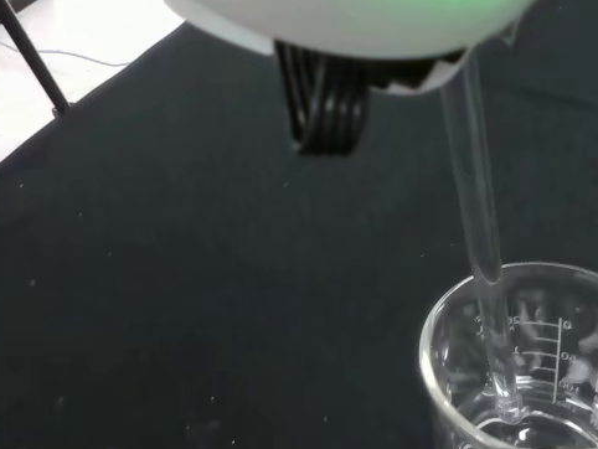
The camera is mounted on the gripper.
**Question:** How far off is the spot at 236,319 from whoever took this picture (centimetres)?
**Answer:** 37.0 centimetres

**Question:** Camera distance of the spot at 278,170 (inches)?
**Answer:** 17.4 inches

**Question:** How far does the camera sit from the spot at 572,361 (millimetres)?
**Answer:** 255 millimetres

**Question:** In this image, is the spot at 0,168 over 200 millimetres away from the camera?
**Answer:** yes

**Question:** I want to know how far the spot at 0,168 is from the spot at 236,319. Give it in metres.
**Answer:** 0.221 metres

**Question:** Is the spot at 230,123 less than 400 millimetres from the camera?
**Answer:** no

